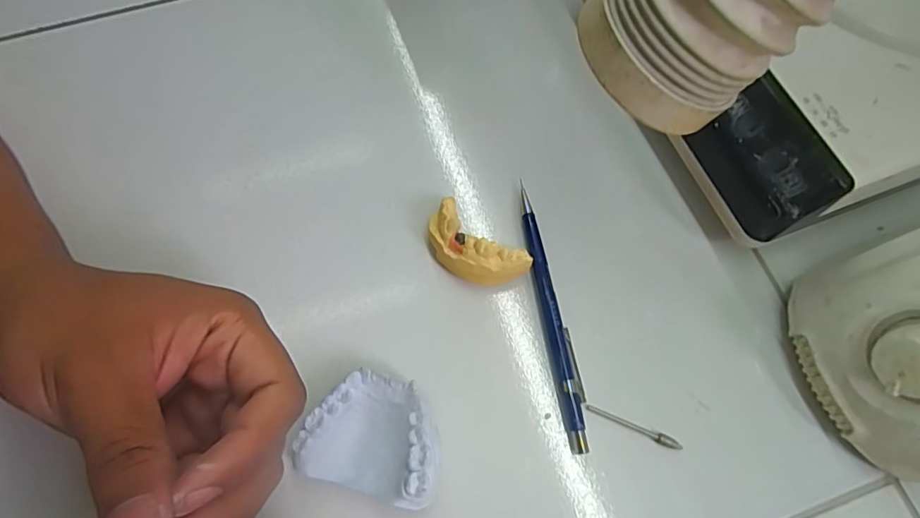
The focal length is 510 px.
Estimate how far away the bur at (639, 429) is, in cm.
23.9
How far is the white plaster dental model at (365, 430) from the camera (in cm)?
22.9
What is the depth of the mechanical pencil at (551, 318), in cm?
25.6
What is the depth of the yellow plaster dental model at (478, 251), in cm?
25.6
